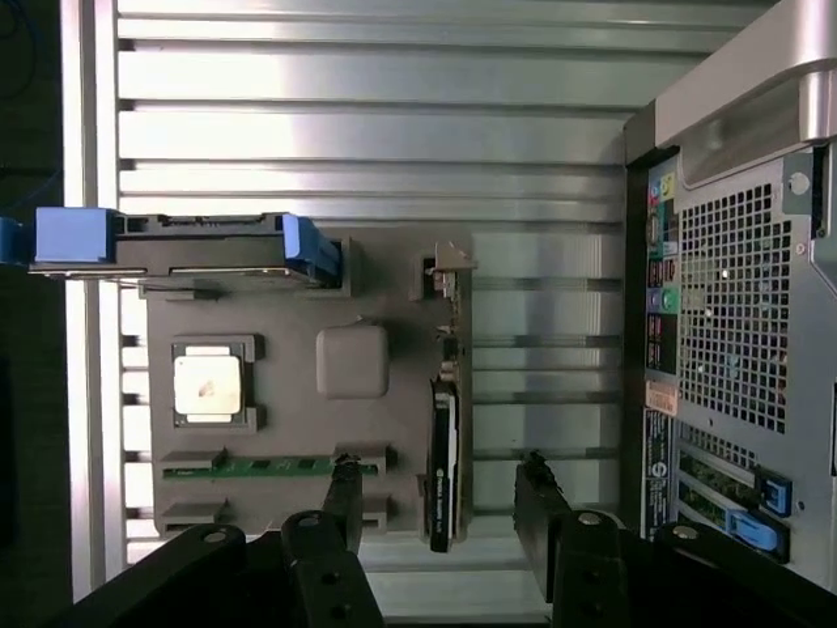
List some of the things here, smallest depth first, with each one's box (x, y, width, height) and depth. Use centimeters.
gray square block: [316, 323, 72, 76]; 20.9 cm
gray motherboard fixture: [623, 0, 214, 590]; 25.7 cm
green RAM module: [162, 457, 216, 23]; 33.2 cm
gray motherboard fixture: [27, 208, 448, 344]; 34.7 cm

